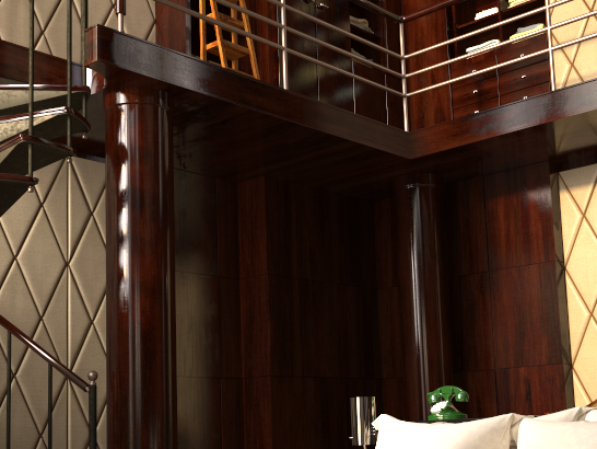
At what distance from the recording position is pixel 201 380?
561cm

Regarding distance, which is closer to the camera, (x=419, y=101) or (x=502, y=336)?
(x=502, y=336)

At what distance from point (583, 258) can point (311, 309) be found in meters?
1.68

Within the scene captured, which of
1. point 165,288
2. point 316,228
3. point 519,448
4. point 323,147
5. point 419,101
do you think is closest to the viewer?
point 519,448

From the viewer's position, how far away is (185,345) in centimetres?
556

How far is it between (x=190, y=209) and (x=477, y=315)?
1.88 metres

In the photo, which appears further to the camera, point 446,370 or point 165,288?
point 446,370

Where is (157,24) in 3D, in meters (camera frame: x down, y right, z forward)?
(-1.17, -0.83, 5.84)

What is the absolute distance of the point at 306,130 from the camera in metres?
5.13

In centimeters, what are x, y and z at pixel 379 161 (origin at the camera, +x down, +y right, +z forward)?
(-37, 48, 574)

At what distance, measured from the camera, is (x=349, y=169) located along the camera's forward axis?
5878 millimetres

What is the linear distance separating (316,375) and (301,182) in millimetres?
1212

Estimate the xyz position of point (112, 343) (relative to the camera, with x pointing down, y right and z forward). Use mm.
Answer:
(521, -817, 4250)

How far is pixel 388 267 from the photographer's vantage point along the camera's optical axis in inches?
257

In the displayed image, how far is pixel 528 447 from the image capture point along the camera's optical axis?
2519 millimetres

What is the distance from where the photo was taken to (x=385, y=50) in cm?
578

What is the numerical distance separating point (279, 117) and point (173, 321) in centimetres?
122

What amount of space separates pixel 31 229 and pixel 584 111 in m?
2.88

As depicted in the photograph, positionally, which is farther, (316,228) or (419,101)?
(419,101)

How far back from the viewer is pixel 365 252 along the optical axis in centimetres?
655

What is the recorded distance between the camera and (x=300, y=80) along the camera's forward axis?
19.8ft

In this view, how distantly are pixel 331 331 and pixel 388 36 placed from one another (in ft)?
6.91

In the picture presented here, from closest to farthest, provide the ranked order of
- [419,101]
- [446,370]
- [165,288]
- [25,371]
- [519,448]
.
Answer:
[519,448], [165,288], [25,371], [446,370], [419,101]
